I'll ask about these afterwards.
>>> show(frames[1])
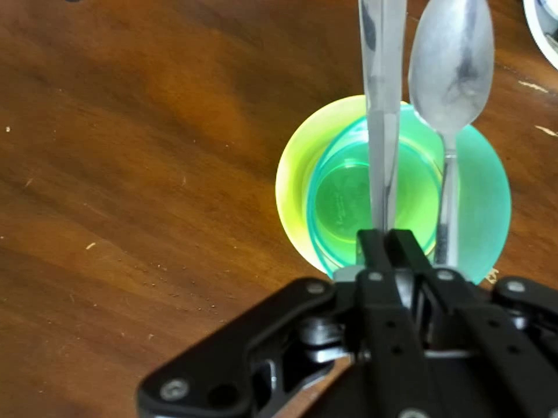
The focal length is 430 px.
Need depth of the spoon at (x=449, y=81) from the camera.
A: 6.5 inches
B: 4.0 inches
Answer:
A: 6.5 inches
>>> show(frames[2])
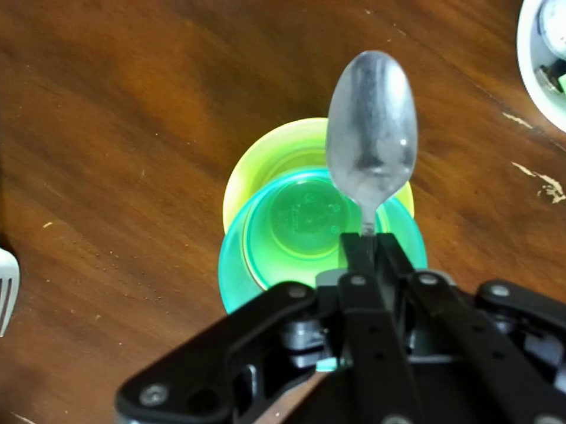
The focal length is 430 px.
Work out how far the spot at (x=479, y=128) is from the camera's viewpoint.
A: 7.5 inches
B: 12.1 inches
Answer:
B: 12.1 inches
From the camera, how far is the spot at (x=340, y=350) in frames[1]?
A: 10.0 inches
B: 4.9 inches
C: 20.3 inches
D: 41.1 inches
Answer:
B: 4.9 inches
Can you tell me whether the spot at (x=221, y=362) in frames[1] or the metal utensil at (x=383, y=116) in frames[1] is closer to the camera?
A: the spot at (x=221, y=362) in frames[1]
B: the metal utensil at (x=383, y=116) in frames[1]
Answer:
A: the spot at (x=221, y=362) in frames[1]
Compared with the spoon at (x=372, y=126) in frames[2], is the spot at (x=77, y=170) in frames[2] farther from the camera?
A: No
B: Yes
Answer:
B: Yes
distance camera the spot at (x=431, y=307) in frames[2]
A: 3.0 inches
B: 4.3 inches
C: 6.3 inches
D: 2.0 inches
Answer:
B: 4.3 inches
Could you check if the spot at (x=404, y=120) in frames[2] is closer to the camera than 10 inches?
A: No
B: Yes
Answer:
B: Yes
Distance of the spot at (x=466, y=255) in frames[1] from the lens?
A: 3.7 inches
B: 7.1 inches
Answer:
B: 7.1 inches
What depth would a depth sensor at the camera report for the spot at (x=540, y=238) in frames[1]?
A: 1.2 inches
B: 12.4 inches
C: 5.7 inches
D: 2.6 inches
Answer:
B: 12.4 inches
